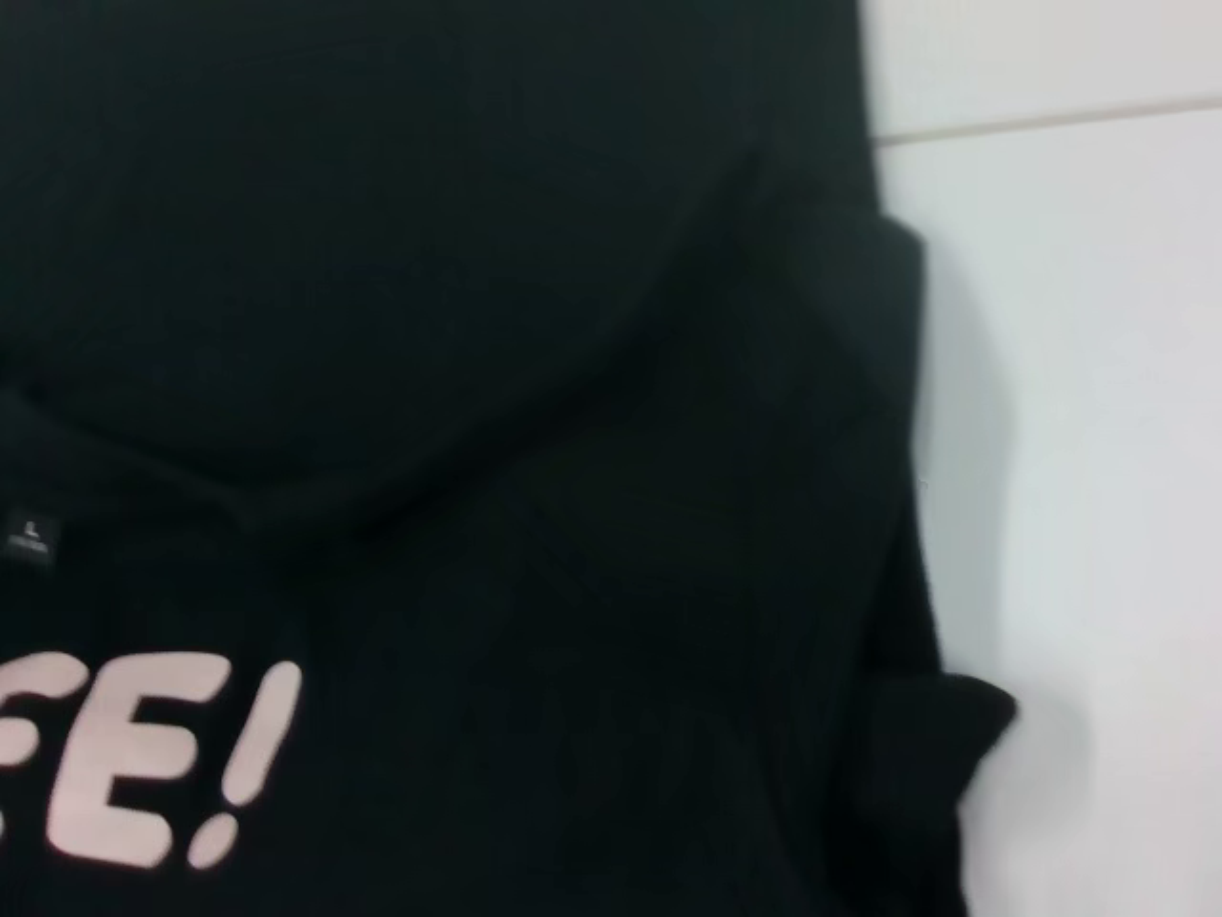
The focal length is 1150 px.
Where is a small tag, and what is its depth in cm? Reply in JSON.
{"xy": [31, 535], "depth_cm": 33.6}
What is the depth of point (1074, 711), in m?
0.240
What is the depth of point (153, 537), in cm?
32.6
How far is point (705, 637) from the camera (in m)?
0.262
